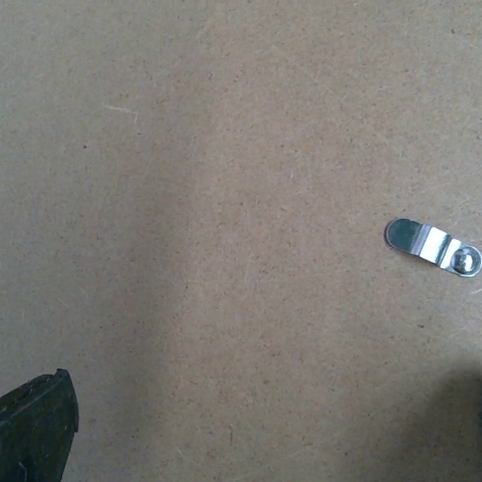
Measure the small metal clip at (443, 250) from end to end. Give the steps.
Real size ~ 2.6 cm
Opposite edges: (387, 226), (481, 266)
Size in the image = sqrt((481 - 387)**2 + (266 - 226)**2) = 102 px
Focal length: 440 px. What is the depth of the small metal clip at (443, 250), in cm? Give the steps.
Depth = focal length * real size / size in the image = 440 * 2.6 / 102 = 11.2 cm
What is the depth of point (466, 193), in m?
0.114
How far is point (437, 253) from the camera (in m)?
0.112
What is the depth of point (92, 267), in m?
0.124
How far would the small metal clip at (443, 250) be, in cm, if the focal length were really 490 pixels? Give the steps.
Depth = focal length * real size / size in the image = 490 * 2.6 / 102 = 12.5 cm
